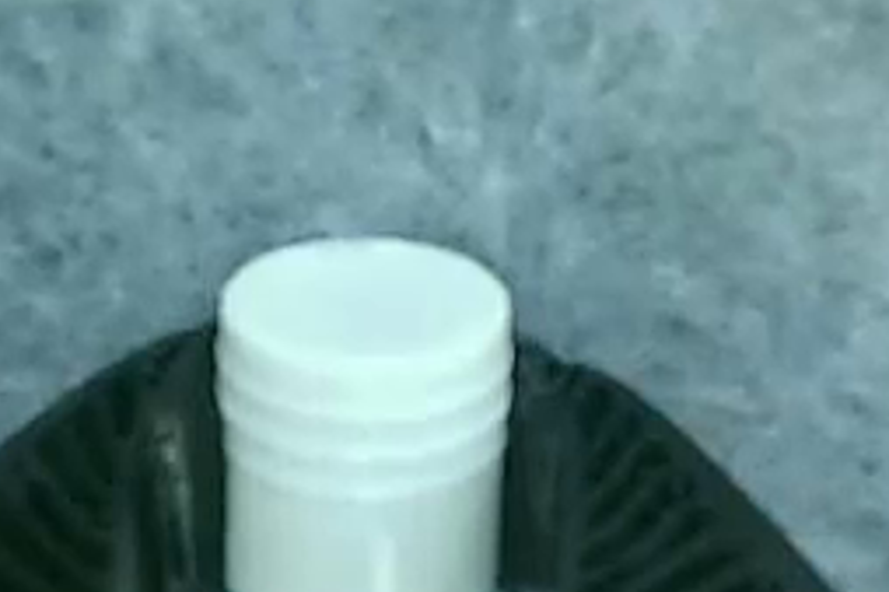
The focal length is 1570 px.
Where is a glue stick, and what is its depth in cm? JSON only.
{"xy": [358, 348], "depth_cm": 10.3}
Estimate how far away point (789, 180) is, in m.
0.114
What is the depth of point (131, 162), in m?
0.115
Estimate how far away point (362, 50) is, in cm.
11.2
